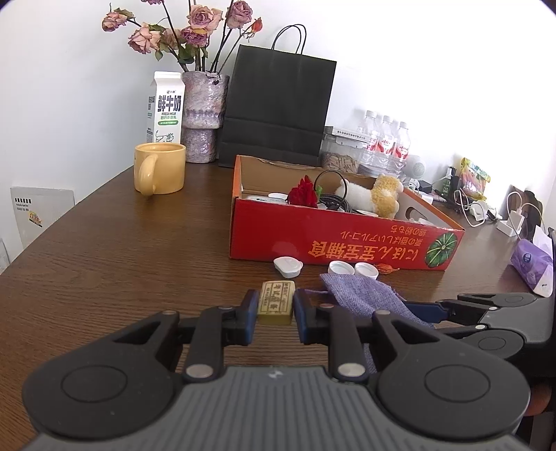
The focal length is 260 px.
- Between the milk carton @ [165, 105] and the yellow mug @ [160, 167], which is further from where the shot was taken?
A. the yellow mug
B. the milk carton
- B. the milk carton
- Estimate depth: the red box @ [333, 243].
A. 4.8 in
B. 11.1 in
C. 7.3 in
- B. 11.1 in
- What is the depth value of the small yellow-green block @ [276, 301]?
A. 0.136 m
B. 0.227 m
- A. 0.136 m
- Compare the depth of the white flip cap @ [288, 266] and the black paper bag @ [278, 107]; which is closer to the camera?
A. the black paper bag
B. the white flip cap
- B. the white flip cap
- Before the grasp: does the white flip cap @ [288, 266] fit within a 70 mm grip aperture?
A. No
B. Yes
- B. Yes
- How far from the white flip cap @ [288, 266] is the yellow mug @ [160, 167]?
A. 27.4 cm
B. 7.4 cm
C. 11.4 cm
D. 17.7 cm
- A. 27.4 cm
